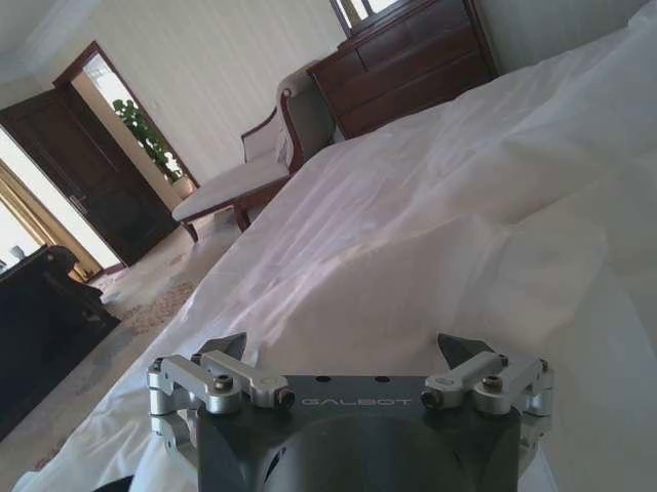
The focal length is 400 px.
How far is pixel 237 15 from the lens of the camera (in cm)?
313.6

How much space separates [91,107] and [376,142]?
425.3cm

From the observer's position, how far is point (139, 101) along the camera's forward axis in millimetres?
3934

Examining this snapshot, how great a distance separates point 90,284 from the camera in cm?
432.3

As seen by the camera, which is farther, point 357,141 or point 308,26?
point 308,26

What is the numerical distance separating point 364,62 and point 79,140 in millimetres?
3181

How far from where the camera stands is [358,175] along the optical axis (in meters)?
1.056

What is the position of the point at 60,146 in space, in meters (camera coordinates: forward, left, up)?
(3.973, 2.635, 1.029)

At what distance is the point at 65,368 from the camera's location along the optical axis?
107.59 inches

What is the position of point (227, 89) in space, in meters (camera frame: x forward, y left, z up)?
(3.541, 0.859, 1.410)

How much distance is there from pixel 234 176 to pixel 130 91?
1.469 m

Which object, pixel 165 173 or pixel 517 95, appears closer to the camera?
pixel 517 95

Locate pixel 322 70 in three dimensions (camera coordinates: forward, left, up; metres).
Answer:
(2.738, 0.013, 1.223)

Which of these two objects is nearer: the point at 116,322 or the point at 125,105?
the point at 116,322

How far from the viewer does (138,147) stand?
4.691 metres

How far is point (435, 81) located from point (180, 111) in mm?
2472

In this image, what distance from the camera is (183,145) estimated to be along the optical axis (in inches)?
159.96

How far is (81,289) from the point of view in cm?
299.3

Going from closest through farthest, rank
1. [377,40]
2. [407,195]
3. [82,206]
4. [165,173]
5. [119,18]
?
[407,195] → [377,40] → [119,18] → [82,206] → [165,173]

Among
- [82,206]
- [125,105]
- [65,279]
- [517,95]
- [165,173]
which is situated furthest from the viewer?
[165,173]

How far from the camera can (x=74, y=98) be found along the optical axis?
4.177 metres

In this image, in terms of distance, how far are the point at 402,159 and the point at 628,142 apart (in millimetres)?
718

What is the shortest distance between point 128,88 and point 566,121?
4.365 m
